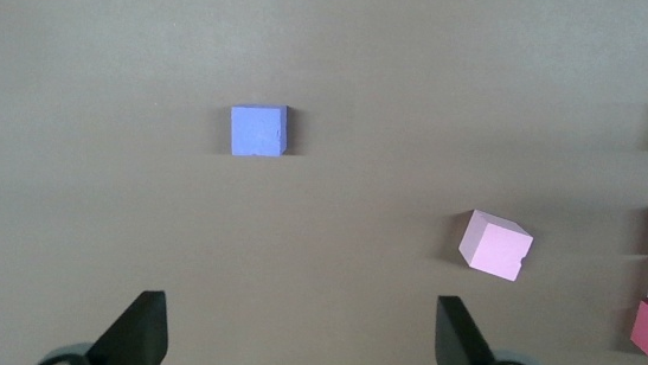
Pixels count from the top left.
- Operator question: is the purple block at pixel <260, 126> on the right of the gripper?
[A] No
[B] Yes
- A
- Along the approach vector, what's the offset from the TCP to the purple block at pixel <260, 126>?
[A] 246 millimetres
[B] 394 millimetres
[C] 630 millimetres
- B
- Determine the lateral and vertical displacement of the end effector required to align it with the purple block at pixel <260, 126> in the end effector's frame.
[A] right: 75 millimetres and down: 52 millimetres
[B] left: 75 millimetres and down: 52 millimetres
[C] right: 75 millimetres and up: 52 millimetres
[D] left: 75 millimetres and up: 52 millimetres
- D
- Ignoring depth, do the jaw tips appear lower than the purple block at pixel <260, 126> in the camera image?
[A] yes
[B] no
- A
